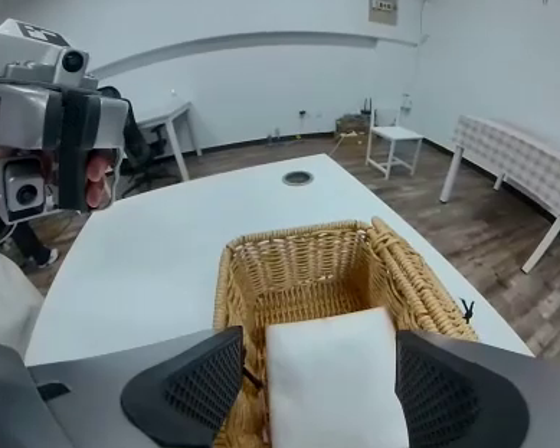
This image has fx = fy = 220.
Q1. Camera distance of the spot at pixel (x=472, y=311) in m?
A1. ~0.18 m

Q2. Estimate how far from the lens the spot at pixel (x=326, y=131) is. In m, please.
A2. ~3.08 m

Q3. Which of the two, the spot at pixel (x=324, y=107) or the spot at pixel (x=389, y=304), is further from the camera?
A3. the spot at pixel (x=324, y=107)

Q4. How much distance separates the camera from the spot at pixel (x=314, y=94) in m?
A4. ~2.72 m

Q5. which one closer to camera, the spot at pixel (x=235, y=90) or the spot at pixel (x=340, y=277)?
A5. the spot at pixel (x=340, y=277)

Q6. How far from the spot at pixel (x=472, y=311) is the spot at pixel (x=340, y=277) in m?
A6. ~0.17 m

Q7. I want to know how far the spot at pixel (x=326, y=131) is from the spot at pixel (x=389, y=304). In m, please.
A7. ~3.33 m

